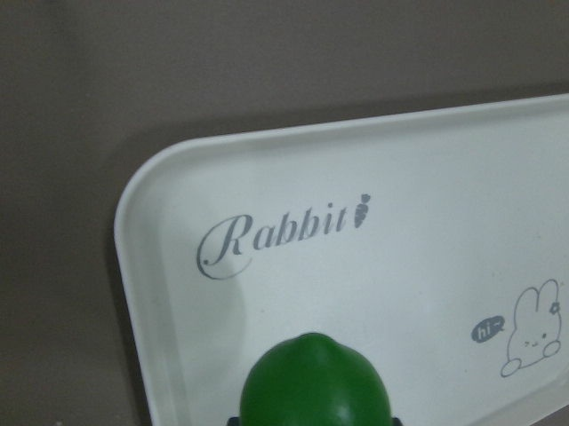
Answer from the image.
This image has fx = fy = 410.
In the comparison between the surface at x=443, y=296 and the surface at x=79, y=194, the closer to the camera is the surface at x=79, y=194.
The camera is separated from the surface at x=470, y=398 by 275 mm.
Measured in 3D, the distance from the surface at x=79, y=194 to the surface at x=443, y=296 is 199 mm.
